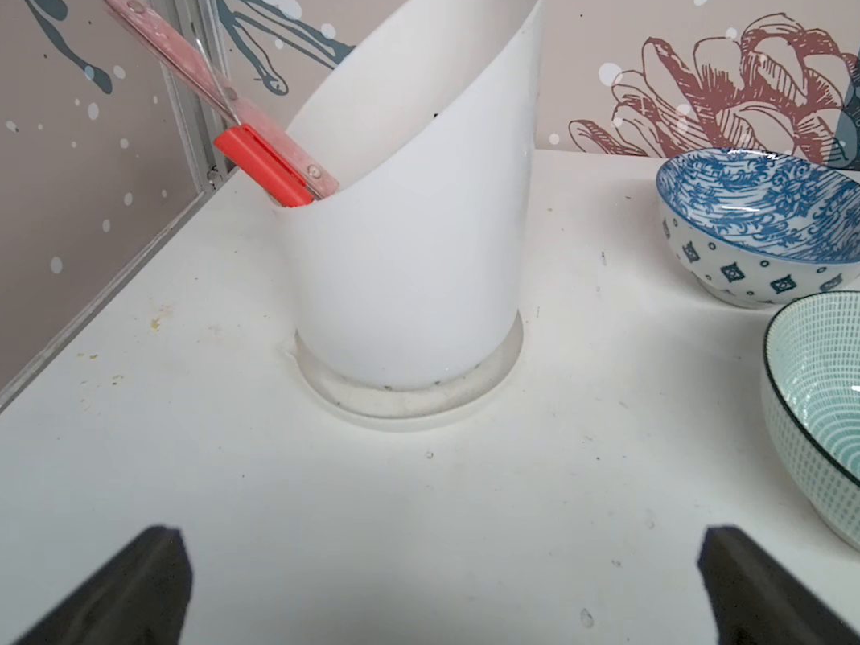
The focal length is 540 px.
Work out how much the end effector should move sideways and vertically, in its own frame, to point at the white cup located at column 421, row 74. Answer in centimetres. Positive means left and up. 1.2, 3.8
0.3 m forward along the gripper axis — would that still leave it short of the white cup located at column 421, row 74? no
